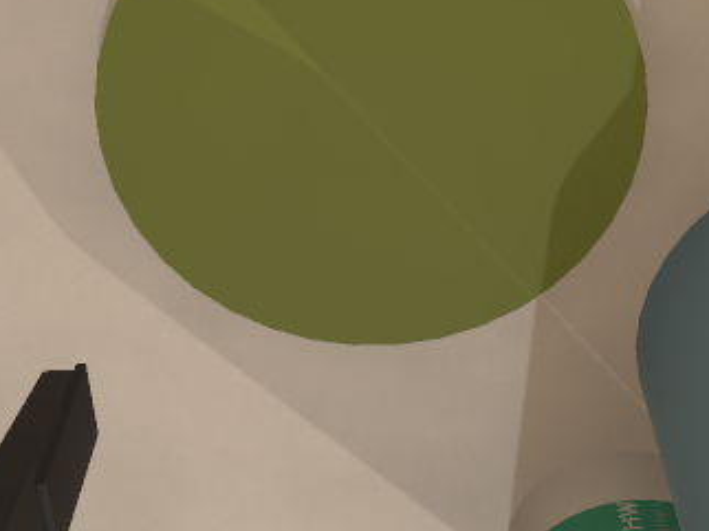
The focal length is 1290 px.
Which has the larger distance to the camera, the coaster at (371, 95) or the point at (489, 505)? Format: JSON
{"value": "point at (489, 505)"}
What is the Euclidean distance between the coaster at (371, 95) and the point at (441, 316)? I need it in cm. Format: JSON
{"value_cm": 5.1}
Tell me how far into the scene the point at (566, 159) sits, measured from the camera. I need it in cm. Format: JSON
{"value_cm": 23.8}
Depth of the point at (441, 316) from the viewer? I need it in cm. Format: JSON
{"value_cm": 25.9}
Not the pixel distance, the real one: how far is the point at (489, 505) from the point at (357, 351)? I need it in cm. Format: JSON
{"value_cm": 5.3}
Figure out the depth difference between the point at (309, 529) and the closer point at (221, 146)
I need it in cm. Format: JSON
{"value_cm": 6.0}
I'd like the distance from the camera to the point at (454, 329). I need it in cm. Format: JSON
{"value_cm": 26.1}
Report the depth value at the point at (357, 351). I need it in cm. Format: JSON
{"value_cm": 26.9}
